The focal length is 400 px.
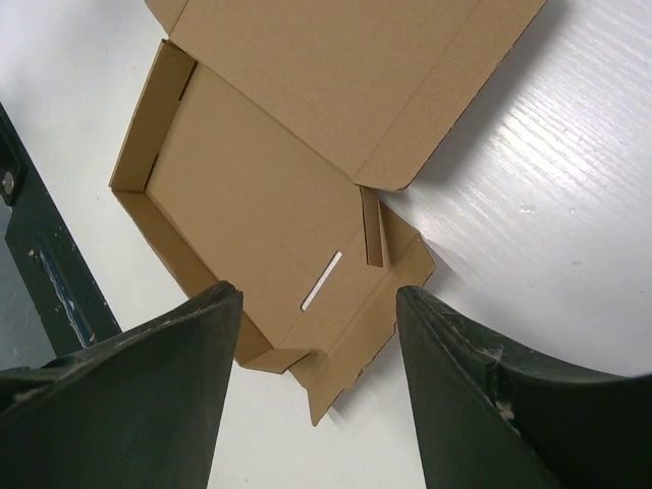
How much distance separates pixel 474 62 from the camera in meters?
0.174

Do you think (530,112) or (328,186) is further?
(328,186)

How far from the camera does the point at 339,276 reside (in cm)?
24.7

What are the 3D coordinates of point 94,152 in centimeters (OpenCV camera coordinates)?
(-23.9, -9.3, 41.3)

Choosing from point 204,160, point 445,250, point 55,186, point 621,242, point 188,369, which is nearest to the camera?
point 188,369

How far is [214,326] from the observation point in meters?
0.114

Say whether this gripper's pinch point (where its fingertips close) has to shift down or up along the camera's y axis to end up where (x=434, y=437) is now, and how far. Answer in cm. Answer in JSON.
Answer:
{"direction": "down", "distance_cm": 3.2}

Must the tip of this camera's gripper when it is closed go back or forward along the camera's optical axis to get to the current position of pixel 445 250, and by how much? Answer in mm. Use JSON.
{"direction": "forward", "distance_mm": 60}

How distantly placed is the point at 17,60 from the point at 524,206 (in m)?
0.629

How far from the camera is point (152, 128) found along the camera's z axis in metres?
0.329

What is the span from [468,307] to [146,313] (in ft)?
0.962

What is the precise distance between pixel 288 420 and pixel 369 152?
0.627ft

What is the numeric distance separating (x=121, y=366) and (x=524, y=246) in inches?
6.99

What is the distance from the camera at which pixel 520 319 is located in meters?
0.190

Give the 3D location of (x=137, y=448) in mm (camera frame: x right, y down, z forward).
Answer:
(-32, 35, 67)

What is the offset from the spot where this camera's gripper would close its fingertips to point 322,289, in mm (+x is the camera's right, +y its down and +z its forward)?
(2, 12, 105)

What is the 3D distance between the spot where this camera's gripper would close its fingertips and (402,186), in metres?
0.070

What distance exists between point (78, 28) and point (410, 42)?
40.0 centimetres

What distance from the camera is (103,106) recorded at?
1.307 ft

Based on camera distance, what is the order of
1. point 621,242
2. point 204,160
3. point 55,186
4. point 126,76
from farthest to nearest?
1. point 55,186
2. point 126,76
3. point 204,160
4. point 621,242

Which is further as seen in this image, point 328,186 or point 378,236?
point 328,186

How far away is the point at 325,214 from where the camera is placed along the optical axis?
0.251 meters

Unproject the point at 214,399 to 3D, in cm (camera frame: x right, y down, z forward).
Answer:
(-3.2, 4.6, 11.6)

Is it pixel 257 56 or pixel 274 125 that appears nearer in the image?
pixel 257 56

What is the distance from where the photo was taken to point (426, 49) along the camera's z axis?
0.612 ft

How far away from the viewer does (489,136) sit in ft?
0.640

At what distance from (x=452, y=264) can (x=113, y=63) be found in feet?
1.220
